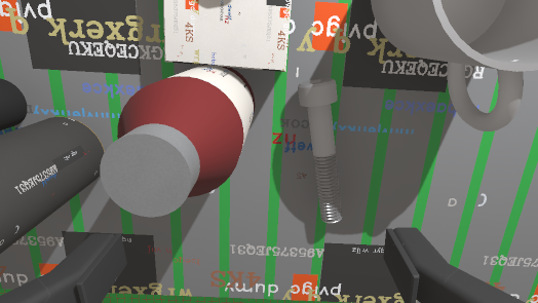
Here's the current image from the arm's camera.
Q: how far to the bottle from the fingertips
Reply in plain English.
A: roughly 1.8 in
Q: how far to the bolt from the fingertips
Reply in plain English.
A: roughly 4.6 in
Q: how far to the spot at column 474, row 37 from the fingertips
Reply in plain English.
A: roughly 7.8 in
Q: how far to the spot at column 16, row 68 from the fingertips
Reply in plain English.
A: roughly 8.6 in
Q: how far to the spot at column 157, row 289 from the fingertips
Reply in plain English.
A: roughly 8.2 in
